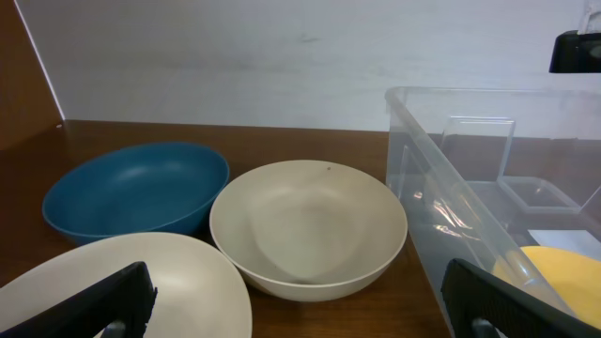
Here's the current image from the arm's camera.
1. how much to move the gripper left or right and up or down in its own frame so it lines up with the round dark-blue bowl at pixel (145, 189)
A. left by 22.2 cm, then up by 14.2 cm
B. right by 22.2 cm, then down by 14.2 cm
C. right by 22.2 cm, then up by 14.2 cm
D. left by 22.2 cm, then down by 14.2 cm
D. left by 22.2 cm, then down by 14.2 cm
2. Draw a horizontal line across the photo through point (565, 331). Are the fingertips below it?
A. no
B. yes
A. no
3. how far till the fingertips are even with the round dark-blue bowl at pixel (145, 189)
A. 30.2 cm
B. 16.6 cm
A. 30.2 cm
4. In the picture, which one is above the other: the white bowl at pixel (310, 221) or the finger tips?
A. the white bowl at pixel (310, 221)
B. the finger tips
A. the white bowl at pixel (310, 221)
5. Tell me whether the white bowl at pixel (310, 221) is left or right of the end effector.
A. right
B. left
A. right
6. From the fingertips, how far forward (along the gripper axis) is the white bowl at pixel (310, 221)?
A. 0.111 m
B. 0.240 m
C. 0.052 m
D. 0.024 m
B. 0.240 m
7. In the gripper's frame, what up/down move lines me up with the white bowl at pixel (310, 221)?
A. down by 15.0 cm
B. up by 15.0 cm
A. down by 15.0 cm
